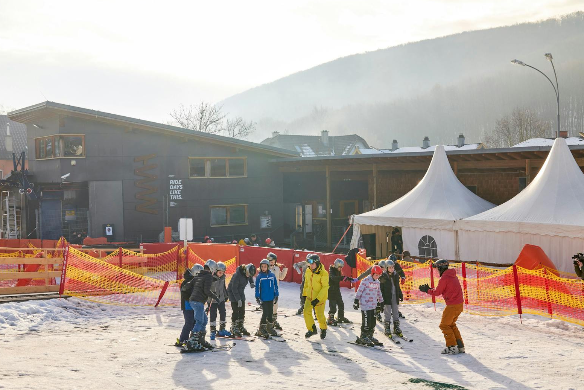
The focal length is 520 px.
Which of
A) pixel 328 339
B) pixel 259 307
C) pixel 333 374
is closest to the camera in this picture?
pixel 333 374

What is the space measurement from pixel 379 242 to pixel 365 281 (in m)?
11.3

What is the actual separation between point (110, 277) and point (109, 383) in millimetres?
8645

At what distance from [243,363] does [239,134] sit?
70.7 metres

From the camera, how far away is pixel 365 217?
819 inches

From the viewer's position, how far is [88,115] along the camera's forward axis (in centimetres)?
2652

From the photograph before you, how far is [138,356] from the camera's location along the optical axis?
915 cm

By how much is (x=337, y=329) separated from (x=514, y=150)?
523 inches

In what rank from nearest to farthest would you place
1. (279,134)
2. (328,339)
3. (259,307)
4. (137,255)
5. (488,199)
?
(328,339) → (259,307) → (137,255) → (488,199) → (279,134)

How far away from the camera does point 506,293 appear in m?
13.0

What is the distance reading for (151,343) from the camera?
1018cm

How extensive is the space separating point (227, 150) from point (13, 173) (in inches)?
457

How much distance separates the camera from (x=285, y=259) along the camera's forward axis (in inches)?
730

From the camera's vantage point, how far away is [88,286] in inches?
580

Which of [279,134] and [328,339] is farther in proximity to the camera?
[279,134]

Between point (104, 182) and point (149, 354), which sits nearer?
point (149, 354)

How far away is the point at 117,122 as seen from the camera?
27208 mm

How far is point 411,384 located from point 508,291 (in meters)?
6.15

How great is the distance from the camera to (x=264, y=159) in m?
32.3

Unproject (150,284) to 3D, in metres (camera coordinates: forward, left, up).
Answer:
(16.79, 4.57, -2.90)

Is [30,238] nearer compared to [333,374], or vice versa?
[333,374]

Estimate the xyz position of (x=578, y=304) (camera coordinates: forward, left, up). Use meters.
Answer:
(11.76, -6.44, -2.45)

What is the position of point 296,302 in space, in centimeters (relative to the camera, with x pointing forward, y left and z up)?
(1521, -14, -315)
